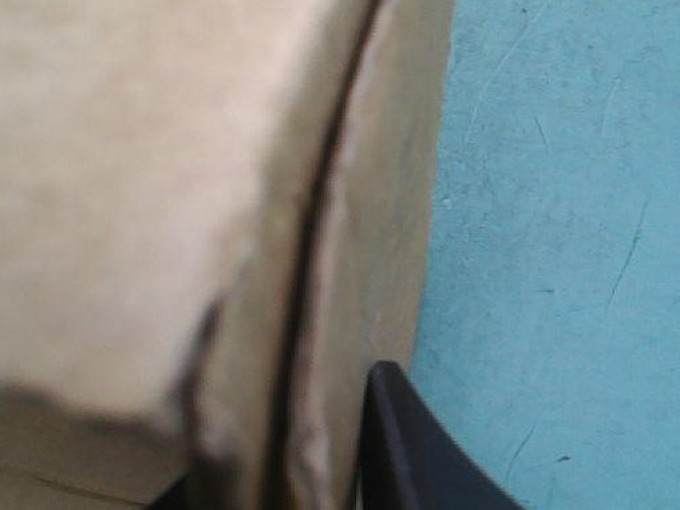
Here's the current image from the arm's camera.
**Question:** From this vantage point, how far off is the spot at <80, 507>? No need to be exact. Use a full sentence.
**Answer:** The depth of the spot at <80, 507> is 23 cm.

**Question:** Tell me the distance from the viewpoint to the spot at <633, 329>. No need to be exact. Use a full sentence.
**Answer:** The spot at <633, 329> appears at a camera distance of 23 cm.

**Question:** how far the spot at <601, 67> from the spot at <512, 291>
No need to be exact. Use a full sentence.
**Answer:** The distance separating the spot at <601, 67> and the spot at <512, 291> is roughly 10 cm.

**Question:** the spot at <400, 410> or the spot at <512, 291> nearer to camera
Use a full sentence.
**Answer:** Out of the spot at <400, 410> and the spot at <512, 291>, closest to the camera is the spot at <400, 410>.

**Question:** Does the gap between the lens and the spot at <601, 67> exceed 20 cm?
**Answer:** yes

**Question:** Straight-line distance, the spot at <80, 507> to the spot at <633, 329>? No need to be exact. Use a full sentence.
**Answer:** As the crow flies, the spot at <80, 507> to the spot at <633, 329> is 20 cm.

